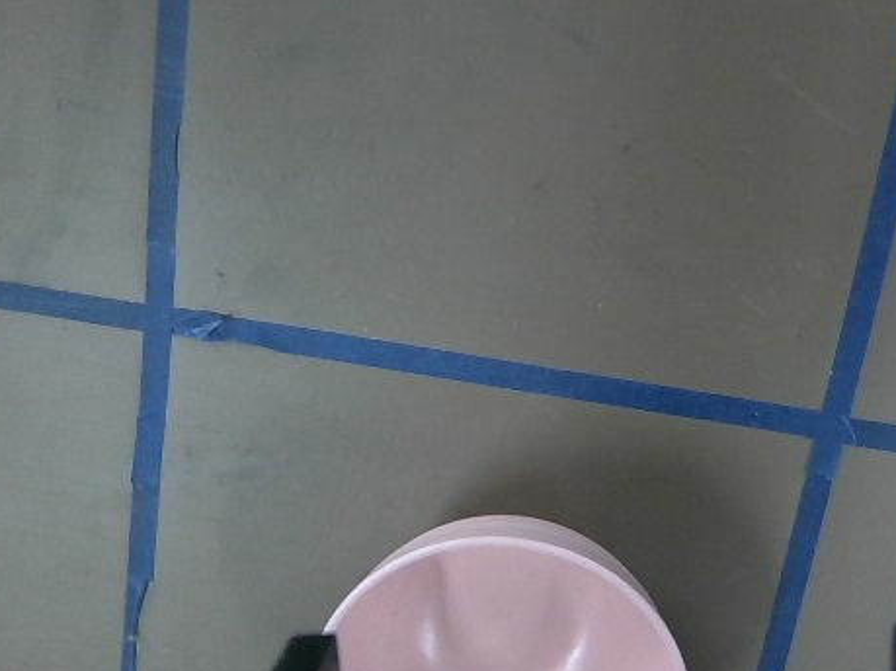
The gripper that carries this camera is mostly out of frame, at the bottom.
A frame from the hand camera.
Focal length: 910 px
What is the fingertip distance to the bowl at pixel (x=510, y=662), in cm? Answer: 18.6 cm in a straight line.
